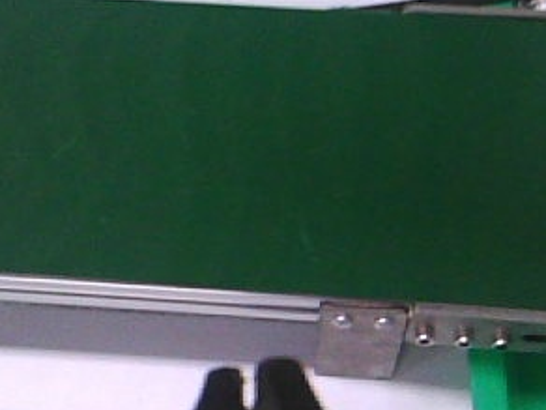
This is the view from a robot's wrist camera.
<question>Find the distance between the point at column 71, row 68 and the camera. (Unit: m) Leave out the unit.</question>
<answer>0.401</answer>
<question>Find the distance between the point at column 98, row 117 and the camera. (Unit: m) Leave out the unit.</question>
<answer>0.388</answer>
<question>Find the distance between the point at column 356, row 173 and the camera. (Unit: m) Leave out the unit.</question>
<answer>0.377</answer>
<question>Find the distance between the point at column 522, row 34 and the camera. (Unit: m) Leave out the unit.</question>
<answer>0.417</answer>
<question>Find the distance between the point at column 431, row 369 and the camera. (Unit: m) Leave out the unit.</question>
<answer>0.401</answer>
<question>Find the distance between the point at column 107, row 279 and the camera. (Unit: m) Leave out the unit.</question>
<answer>0.348</answer>
